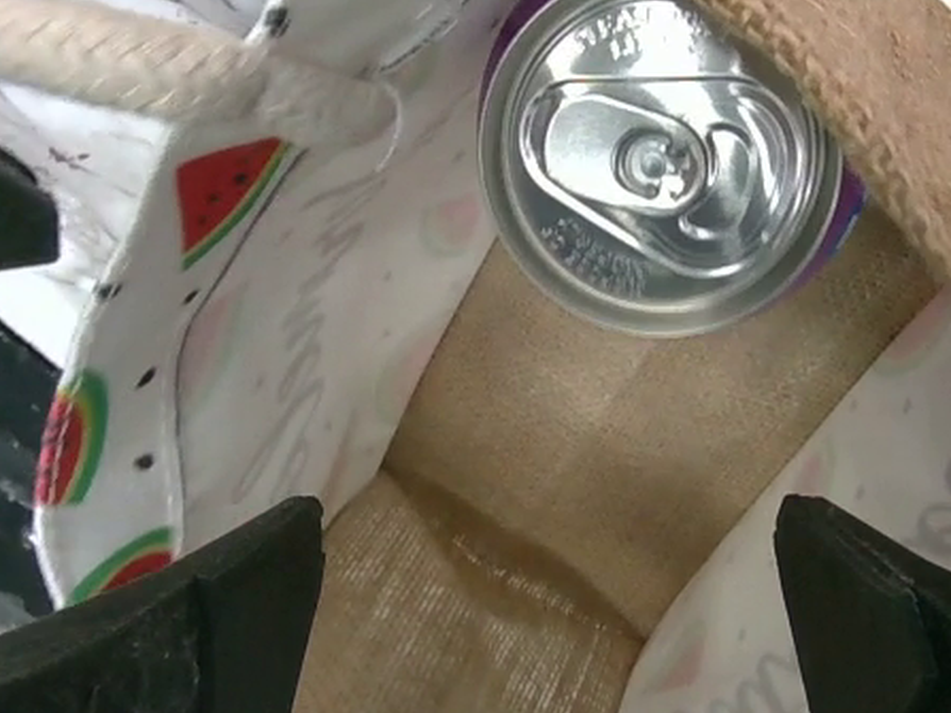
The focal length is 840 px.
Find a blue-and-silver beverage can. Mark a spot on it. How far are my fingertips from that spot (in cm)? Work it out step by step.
Where the fingertips would meet: pixel (550, 509), depth ≈ 14.9 cm
Blue-and-silver beverage can: pixel (666, 188), depth ≈ 12.3 cm
Forward = object depth - fingertip depth = 12.3 - 14.9 = -2.6 cm
Right of the fingertips ≈ 1.8 cm
Down from the fingertips ≈ -5.0 cm
Straight-line distance = √(forward² + right² + down²) = √((-2.6)² + 1.8² + (-5.0)²) = 5.9 cm
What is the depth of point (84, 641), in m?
0.083
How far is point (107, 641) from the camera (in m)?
0.083
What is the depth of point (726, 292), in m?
0.129
